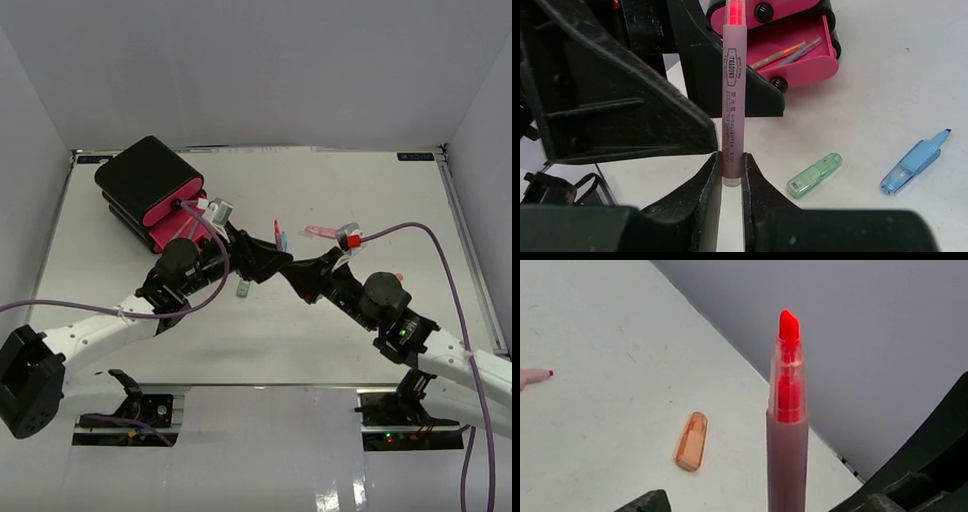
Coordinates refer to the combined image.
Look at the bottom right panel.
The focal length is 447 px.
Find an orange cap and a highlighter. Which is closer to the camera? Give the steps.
Orange cap: at (690, 440), depth ≈ 49.3 cm
Highlighter: at (789, 482), depth ≈ 12.4 cm
Depths: 12.4 < 49.3
Answer: highlighter
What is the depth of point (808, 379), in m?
0.718
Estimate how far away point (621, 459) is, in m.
0.435
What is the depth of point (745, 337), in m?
0.725
